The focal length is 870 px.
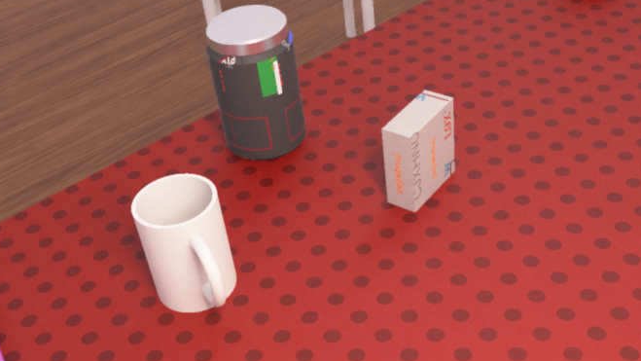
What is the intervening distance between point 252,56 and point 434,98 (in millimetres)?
163

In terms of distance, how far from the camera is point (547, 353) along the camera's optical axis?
0.612 meters

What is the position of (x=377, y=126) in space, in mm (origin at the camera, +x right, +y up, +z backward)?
(57, 54, -860)

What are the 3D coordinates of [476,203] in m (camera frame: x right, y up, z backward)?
(0.134, -0.020, -0.750)

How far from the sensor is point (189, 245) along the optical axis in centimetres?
64.3

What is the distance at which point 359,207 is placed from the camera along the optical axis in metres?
0.763

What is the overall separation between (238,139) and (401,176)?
173mm

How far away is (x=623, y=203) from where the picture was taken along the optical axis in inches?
28.68

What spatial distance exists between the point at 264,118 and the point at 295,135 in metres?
0.043

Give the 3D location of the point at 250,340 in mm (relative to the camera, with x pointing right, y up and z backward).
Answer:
(-53, -120, -653)

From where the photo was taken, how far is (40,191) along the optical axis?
2.153 metres

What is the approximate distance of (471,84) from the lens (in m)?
0.901

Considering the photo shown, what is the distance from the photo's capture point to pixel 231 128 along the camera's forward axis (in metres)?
0.819

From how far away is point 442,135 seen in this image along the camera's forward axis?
0.745m

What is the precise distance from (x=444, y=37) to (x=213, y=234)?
446 millimetres

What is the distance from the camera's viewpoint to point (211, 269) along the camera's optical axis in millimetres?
622
